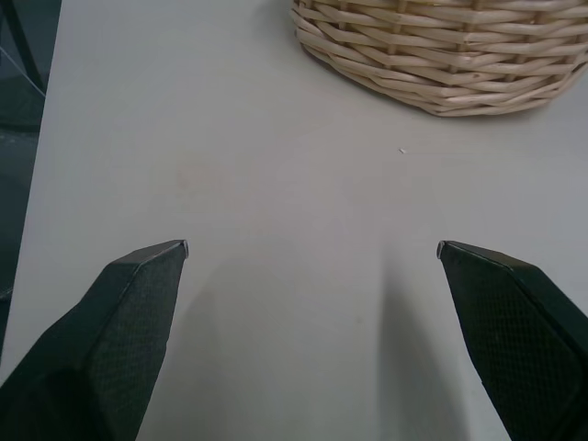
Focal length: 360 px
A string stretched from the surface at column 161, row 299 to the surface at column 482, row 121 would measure 20 cm.
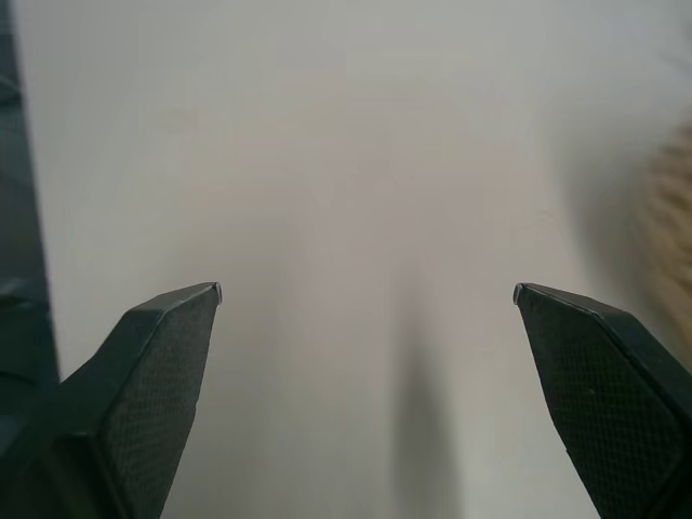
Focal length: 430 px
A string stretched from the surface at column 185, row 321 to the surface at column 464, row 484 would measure 10 cm.
